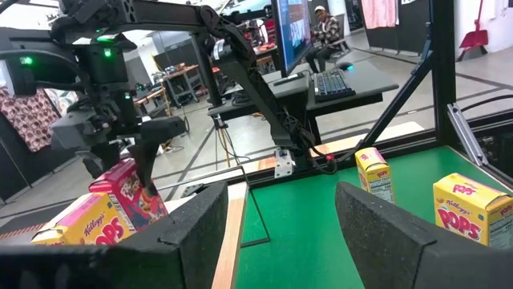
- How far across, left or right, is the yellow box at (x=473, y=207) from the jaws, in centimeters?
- 25.2 cm right.
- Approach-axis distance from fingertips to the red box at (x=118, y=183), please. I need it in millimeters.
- 225 mm.
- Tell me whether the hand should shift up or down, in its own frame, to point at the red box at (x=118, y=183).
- Down.
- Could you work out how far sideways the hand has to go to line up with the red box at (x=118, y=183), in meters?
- 0.208 m left.
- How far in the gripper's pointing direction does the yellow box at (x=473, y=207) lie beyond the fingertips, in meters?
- 0.175 m.
